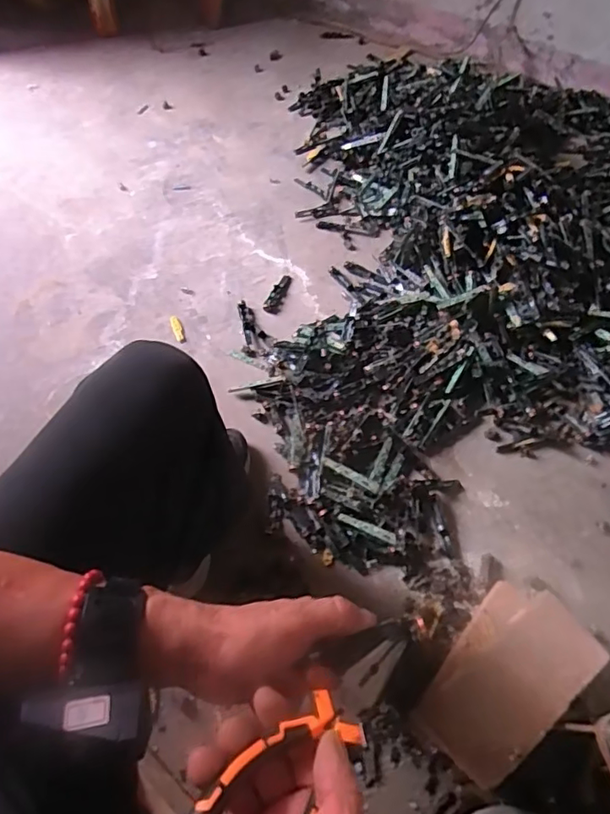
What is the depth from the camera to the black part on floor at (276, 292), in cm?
111.8
